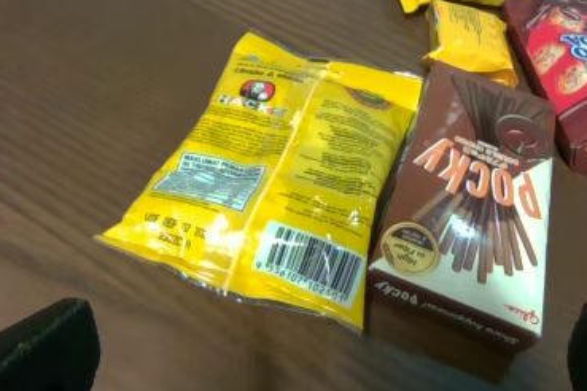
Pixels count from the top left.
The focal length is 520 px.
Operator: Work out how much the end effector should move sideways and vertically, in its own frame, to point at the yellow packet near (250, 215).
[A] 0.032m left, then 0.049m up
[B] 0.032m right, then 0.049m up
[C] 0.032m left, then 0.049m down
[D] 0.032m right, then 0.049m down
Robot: C
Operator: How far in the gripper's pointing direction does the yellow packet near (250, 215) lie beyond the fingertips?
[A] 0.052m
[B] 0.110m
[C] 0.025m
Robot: B
